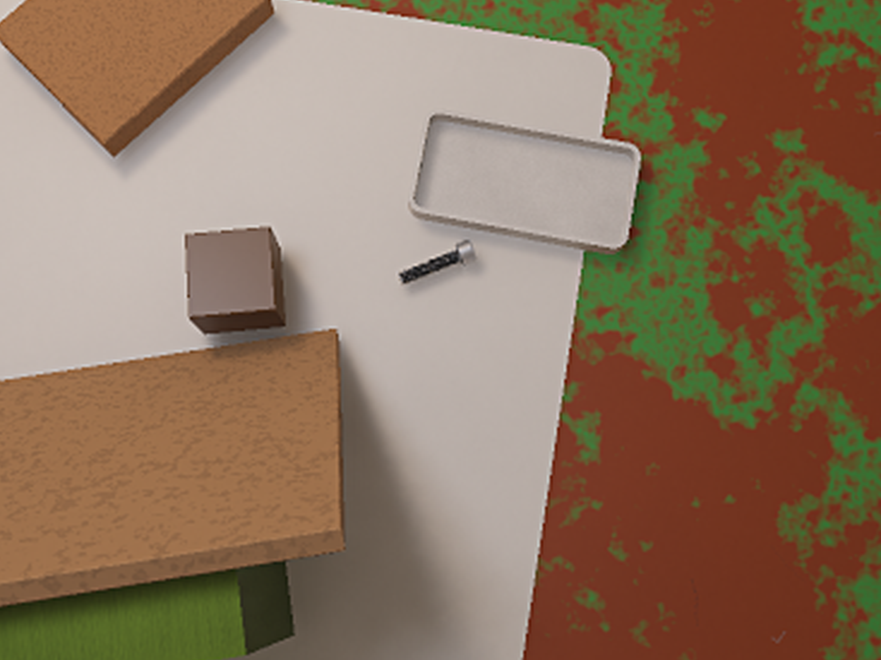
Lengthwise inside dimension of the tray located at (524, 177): 3.5in
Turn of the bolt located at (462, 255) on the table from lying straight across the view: 23°
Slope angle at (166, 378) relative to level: 59°
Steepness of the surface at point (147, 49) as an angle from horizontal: 0°
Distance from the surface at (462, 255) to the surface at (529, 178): 1.8in
